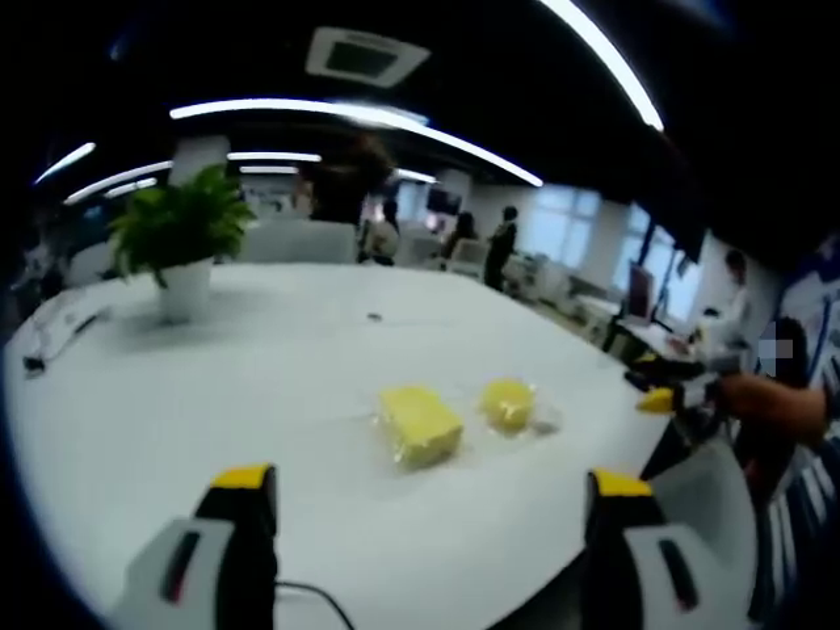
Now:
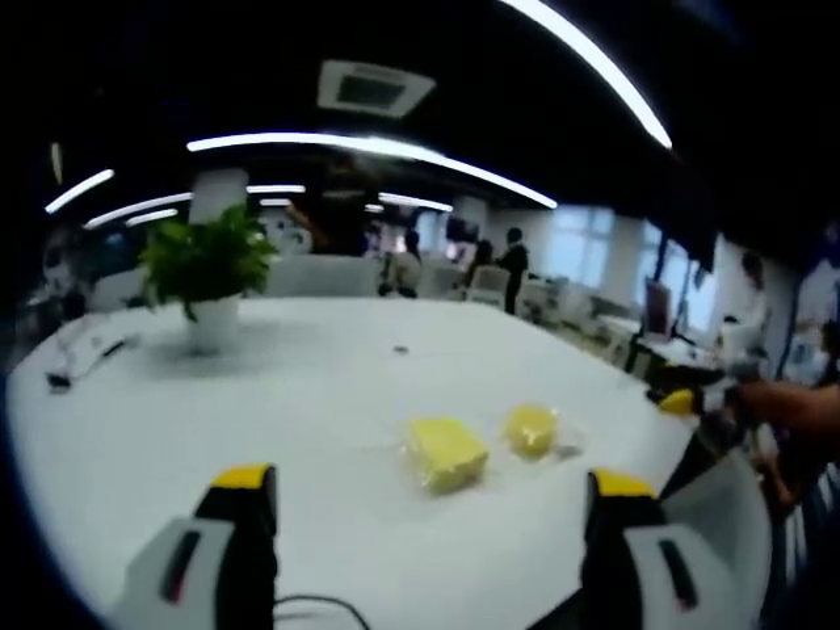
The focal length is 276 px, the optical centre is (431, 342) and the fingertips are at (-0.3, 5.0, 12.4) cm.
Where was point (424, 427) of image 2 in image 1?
[398, 400]
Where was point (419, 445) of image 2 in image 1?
[391, 417]
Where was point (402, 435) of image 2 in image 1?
[374, 405]
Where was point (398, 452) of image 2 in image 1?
[370, 423]
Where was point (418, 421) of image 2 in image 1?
[392, 393]
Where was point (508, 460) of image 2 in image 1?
[484, 434]
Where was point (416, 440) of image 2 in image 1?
[388, 412]
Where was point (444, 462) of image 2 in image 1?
[417, 436]
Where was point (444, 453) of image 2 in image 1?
[417, 427]
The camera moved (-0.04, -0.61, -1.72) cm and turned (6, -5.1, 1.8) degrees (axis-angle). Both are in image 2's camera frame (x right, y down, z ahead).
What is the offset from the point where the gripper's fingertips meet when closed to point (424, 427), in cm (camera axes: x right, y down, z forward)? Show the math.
Same point in image 1: (398, 400)
Lens distortion: small
Without the rotation = (398, 400) rotated by (-6, 5.1, -1.8) degrees = (424, 431)
Shift in y = 431 − 427 = 4 px, too small to triangulate
Depth ≈ 32.8 cm
Right of the camera ≈ -0.8 cm
Down from the camera ≈ 10.4 cm
From the fingertips = (right, down, depth) − fingertips = (-0.8, 10.4, 32.8) − (-0.3, 5.0, 12.4) = (-0.5, 5.4, 20.4) cm
Between the fingers? no
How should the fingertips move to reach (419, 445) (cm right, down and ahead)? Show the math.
Same point in image 1: (391, 417)
Lens distortion: small
Without the rotation = (391, 417) rotated by (-6, 5.1, -1.8) degrees = (418, 449)
Shift in y = 449 − 445 = 4 px, too small to triangulate
Depth ≈ 29.8 cm
Right of the camera ≈ -1.3 cm
Down from the camera ≈ 11.7 cm
From the fingertips = (right, down, depth) − fingertips = (-1.3, 11.7, 29.8) − (-0.3, 5.0, 12.4) = (-1.0, 6.7, 17.4) cm
Between the fingers? no
